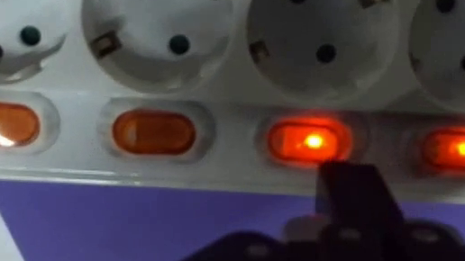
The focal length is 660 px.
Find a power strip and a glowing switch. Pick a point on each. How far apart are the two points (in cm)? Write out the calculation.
Power strip: at (403, 99), depth ≈ 17.6 cm
Glowing switch: at (309, 140), depth ≈ 17.8 cm
Offset across the image ≈ 2.7 cm
Depth offset = 17.8 - 17.6 = 0.2 cm
Total distance = sqrt(offset across the image^2 + depth offset^2) = sqrt(2.7^2 + 0.2^2) = 2.7 cm
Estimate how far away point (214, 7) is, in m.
0.183
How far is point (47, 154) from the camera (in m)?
0.179
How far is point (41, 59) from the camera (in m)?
0.181
